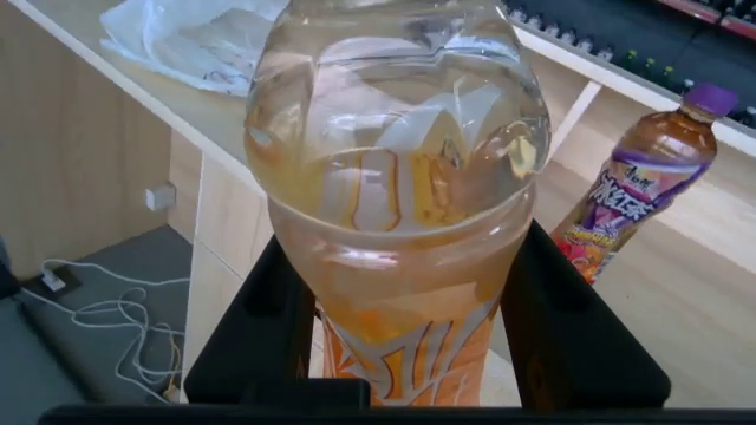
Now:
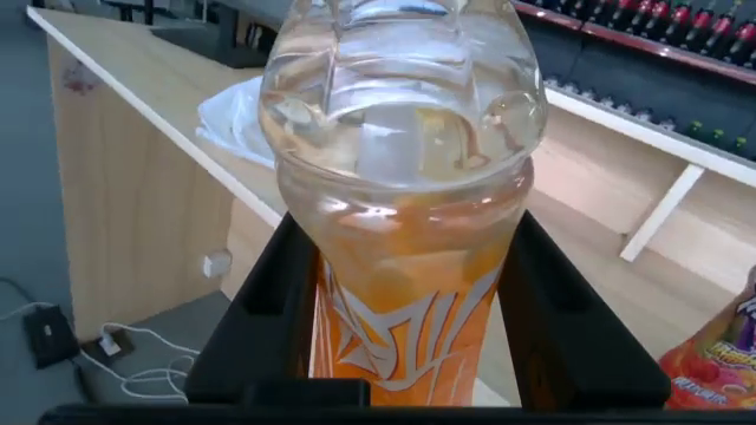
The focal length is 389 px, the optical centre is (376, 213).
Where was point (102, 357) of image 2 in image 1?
[46, 292]
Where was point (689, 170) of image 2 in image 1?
[589, 87]
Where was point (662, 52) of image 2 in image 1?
out of view
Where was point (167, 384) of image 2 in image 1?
[119, 314]
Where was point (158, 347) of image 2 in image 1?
[107, 281]
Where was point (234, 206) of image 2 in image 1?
[173, 137]
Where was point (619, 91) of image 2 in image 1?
[564, 16]
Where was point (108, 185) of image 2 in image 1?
[21, 113]
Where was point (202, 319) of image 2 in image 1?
[150, 252]
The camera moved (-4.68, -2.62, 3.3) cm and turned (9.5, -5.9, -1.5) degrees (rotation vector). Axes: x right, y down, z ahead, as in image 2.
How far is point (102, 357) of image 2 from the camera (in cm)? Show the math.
In image 1: (46, 292)
Lens distortion: small
With the camera's turn undone = (46, 292) rotated by (-9.5, 5.9, 1.5) degrees = (94, 345)
Parallax in y = 345 − 357 = -12 px
Pixels from centre = 345 − 213 = 132 px
Depth = (focal length × move down − pixels from centre × move ahead) ÷ parallax = (389 × (-2.62) − 132 × 3.3) ÷ (-12) = (-1019.18 − 435.6) ÷ (-12) = -1454.78 ÷ (-12) = 121.2 cm
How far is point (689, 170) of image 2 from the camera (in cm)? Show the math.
In image 1: (589, 87)
Lens distortion: small
With the camera's turn undone = (589, 87) rotated by (-9.5, 5.9, 1.5) degrees = (637, 156)
Parallax in x = 637 − 689 = -52 px
Pixels from centre = 637 − 376 = 261 px
Depth = (focal length × move right − pixels from centre × move ahead) ÷ parallax = (389 × (-4.68) − 261 × 3.3) ÷ (-52) = (-1820.52 − 861.3) ÷ (-52) = -2681.82 ÷ (-52) = 51.6 cm
